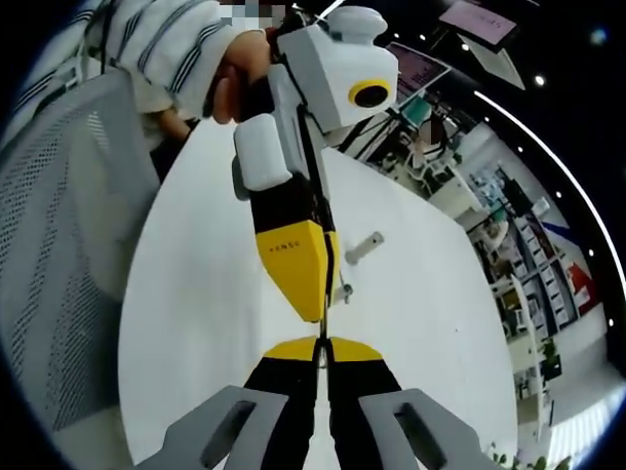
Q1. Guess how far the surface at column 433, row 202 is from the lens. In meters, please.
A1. 3.151 m.

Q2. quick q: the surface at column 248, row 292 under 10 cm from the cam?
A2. No.

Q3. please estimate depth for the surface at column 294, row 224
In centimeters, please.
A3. 8.7 cm.

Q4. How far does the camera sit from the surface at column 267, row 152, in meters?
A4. 0.082 m.

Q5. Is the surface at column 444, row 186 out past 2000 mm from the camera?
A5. Yes.

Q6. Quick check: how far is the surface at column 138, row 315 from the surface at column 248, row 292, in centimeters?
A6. 12.2 cm.

